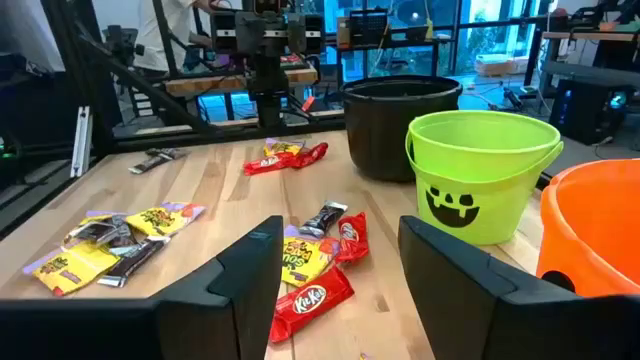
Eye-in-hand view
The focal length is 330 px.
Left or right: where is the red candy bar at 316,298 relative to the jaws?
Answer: left
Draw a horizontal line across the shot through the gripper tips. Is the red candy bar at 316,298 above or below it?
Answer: below
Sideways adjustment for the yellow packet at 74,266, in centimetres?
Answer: 27.5 centimetres to the left
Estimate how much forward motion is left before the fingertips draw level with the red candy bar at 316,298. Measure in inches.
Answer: 5.3 inches
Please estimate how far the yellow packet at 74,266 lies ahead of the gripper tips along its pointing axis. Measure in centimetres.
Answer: 19.6 centimetres
